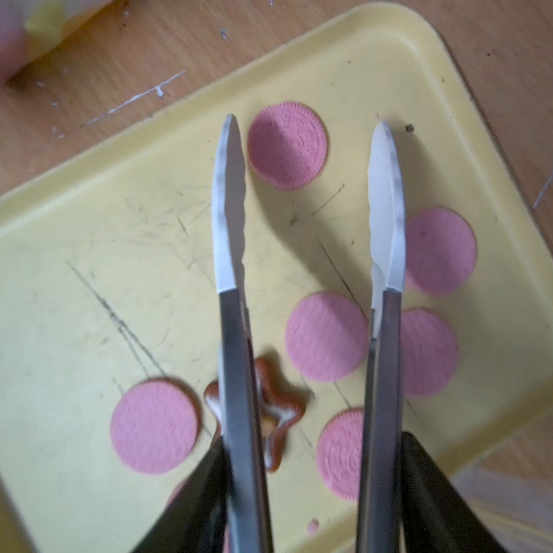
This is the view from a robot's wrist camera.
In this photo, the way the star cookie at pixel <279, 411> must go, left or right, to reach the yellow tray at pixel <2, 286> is left.
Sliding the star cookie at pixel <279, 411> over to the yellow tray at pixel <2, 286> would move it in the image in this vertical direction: up.
